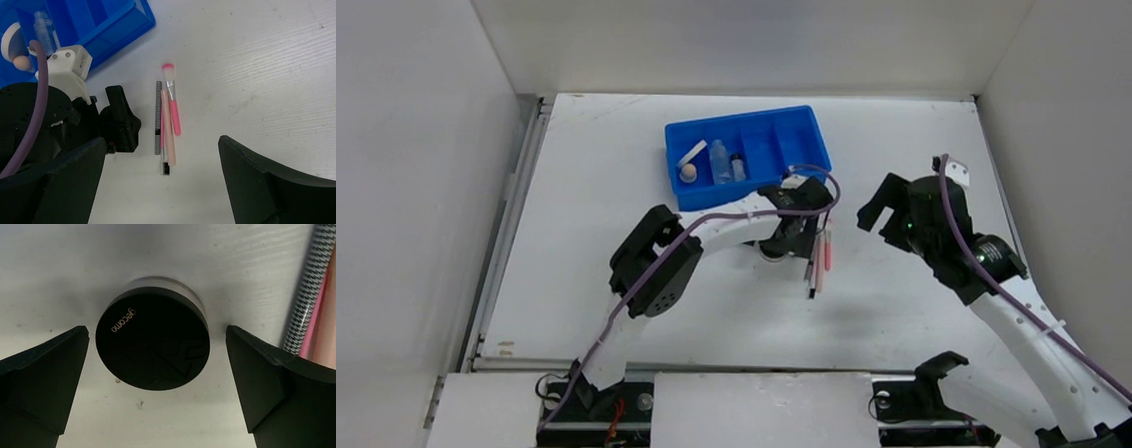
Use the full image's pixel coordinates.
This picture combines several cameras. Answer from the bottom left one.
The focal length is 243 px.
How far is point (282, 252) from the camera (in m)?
0.127
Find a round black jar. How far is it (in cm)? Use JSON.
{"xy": [152, 349], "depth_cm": 13.0}
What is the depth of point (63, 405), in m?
0.113
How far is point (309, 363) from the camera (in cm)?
8.6
